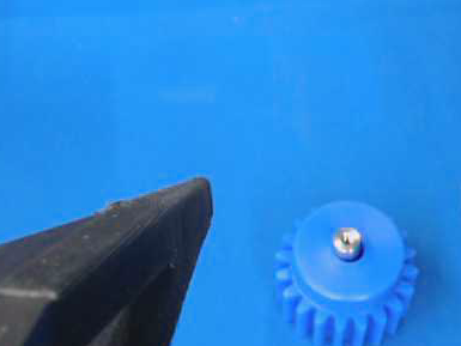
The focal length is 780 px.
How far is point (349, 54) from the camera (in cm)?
45.0
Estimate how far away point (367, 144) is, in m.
0.416
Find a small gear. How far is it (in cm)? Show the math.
Location: (345, 273)
Edge pixels: (296, 227), (396, 328)
Apparent size = √((396 - 296)² + (328 - 227)²) = 142 px
Actual size ≈ 6.5 cm
Distance = focal length × actual size / apparent size = 780 × 6.5 / 142 = 35.7 cm
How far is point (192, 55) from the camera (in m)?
0.442
